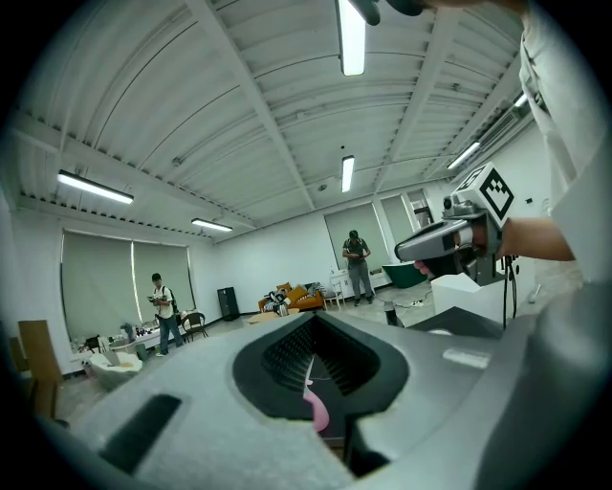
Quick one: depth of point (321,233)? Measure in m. 4.36
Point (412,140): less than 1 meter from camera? no
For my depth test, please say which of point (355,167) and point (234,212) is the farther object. point (234,212)
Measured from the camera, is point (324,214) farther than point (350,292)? yes
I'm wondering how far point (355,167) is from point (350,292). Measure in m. 3.03
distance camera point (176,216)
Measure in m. 2.72
